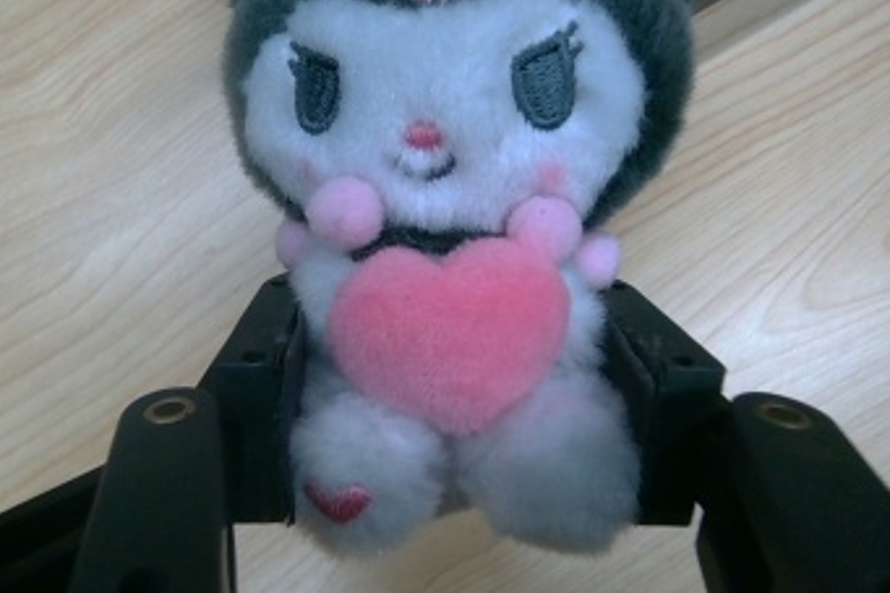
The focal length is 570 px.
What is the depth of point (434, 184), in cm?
6.6
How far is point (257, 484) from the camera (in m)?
0.07
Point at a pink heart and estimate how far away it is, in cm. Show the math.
Position in the image: (445, 325)
Endpoints: (352, 277), (552, 367)
Span in pixels = sqrt((552 - 352)^2 + (367 - 277)^2) = 219 px
Actual span: about 2.5 cm
Depth = focal length * actual span / span in pixels = 570 * 2.5 / 219 = 6.5 cm
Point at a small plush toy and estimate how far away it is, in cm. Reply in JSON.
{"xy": [455, 95], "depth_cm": 6.3}
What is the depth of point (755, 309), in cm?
17.1
